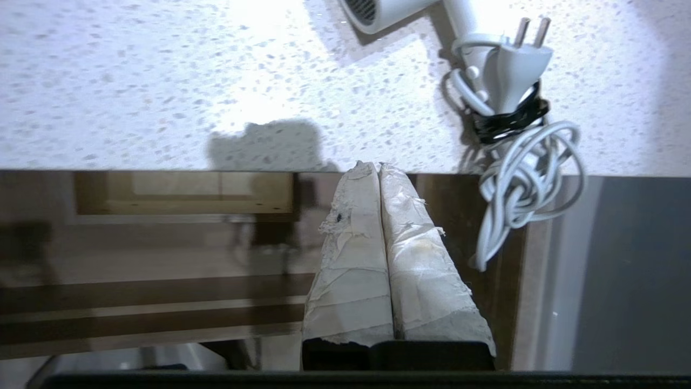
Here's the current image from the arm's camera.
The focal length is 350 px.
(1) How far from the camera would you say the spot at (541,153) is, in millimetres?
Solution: approximately 245 millimetres
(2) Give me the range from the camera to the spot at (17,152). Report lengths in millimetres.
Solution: approximately 203 millimetres
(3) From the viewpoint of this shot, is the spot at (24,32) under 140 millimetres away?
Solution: no
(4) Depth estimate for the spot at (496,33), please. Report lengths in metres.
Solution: approximately 0.226 metres
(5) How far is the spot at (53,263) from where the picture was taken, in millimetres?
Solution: approximately 709 millimetres
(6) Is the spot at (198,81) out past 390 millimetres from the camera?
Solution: no
